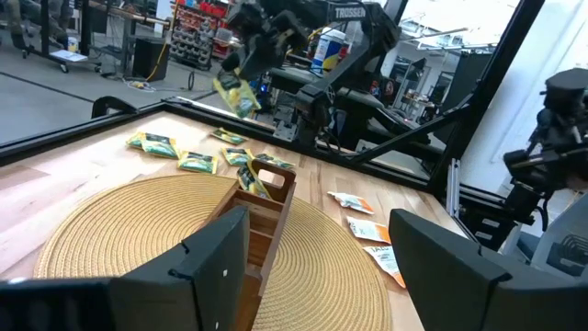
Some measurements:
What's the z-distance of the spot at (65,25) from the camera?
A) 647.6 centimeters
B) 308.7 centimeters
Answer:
B) 308.7 centimeters
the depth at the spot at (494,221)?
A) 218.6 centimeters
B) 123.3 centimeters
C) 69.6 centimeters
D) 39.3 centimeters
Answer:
C) 69.6 centimeters
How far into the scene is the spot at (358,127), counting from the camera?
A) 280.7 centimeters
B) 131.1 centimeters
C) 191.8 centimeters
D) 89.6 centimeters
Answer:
D) 89.6 centimeters
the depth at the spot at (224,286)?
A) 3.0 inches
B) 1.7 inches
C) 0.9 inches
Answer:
A) 3.0 inches
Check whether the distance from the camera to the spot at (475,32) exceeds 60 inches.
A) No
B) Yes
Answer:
B) Yes
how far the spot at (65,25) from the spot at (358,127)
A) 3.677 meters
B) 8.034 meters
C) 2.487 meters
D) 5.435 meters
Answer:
A) 3.677 meters
